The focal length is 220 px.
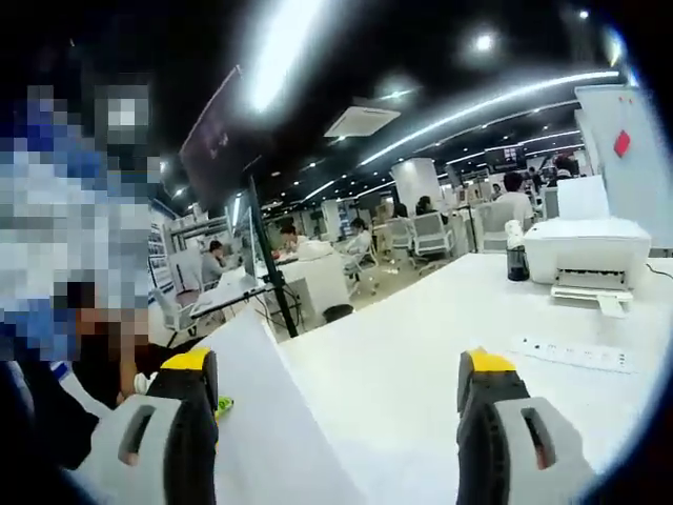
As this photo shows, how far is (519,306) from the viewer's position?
0.38 m

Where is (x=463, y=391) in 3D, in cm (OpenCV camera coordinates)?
(5.7, 6.1, 7.4)

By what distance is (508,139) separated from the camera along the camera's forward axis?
3.61 meters

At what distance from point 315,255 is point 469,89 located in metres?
3.25

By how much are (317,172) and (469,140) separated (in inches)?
150.19

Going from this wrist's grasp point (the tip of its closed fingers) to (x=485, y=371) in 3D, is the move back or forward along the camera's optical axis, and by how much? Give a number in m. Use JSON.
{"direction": "back", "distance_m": 0.057}

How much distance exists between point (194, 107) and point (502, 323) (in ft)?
10.02

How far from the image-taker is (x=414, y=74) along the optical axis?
192.9 cm

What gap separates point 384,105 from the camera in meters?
2.49

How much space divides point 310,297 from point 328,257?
40.1 centimetres

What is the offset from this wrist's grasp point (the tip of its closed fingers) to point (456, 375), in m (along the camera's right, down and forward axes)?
(0.180, 0.136, 0.154)

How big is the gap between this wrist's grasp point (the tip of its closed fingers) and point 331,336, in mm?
440

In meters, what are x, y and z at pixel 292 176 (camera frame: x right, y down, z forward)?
(-1.003, -1.782, 4.671)

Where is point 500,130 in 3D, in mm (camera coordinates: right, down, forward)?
(3740, -2880, 3458)

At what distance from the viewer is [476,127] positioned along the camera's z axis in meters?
3.55

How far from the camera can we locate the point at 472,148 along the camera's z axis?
436.3 centimetres

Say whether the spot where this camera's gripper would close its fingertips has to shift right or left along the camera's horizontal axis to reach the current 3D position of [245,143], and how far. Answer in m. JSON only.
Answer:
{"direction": "left", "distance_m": 0.294}

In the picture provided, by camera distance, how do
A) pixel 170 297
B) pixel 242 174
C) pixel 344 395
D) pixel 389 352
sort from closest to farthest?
pixel 344 395, pixel 389 352, pixel 242 174, pixel 170 297

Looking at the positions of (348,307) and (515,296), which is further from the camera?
(348,307)

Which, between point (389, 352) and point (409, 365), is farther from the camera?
point (389, 352)

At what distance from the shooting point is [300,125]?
113.82 inches

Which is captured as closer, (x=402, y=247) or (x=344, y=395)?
(x=344, y=395)

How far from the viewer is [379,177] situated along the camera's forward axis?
553.7 centimetres

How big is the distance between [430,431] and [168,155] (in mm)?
3849

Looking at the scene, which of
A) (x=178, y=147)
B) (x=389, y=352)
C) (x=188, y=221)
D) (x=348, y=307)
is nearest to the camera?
(x=389, y=352)

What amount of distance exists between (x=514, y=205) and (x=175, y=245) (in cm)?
563.3

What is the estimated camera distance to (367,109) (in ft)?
7.97
